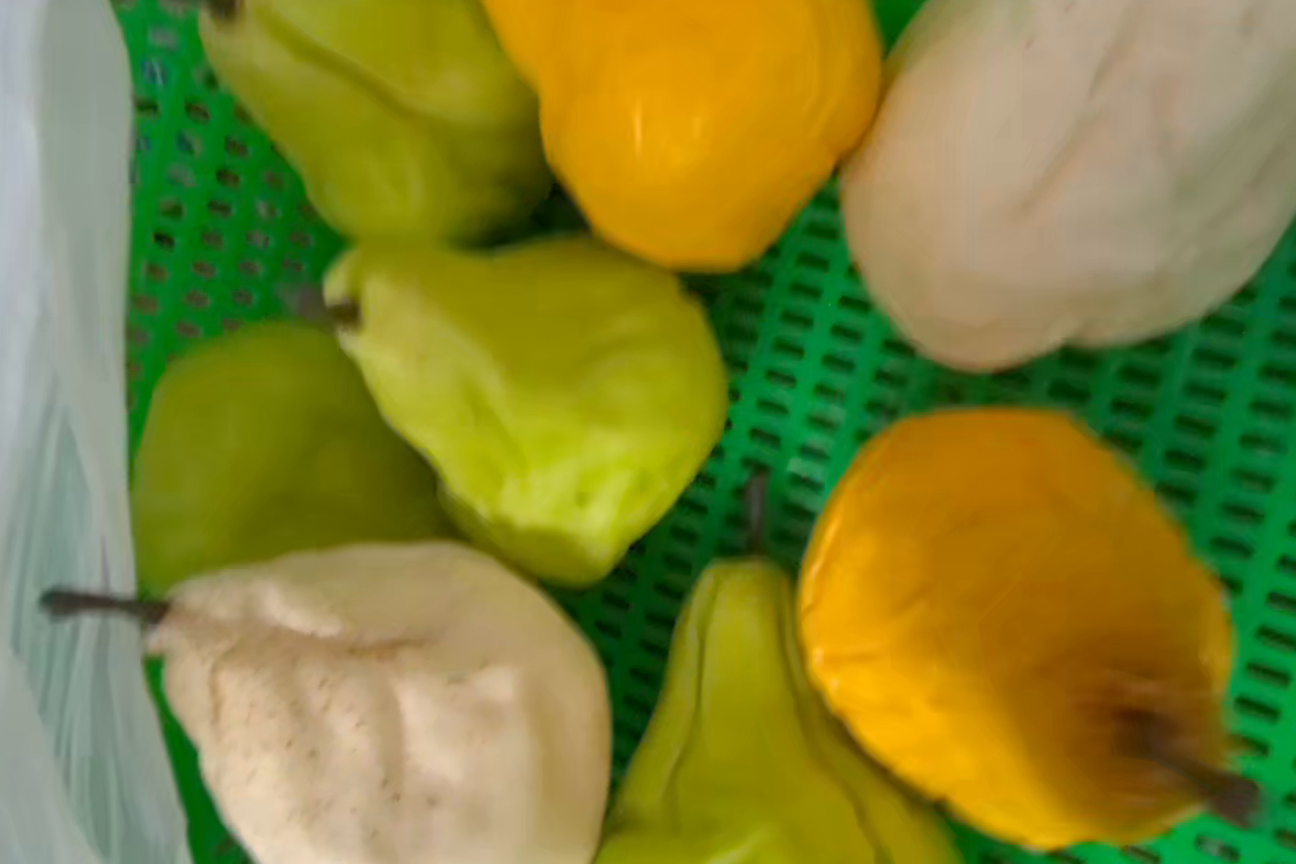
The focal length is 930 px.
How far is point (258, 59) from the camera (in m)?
0.17
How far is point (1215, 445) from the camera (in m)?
0.18
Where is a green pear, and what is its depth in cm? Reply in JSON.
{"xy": [537, 361], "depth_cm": 16.8}
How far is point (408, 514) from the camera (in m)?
0.21
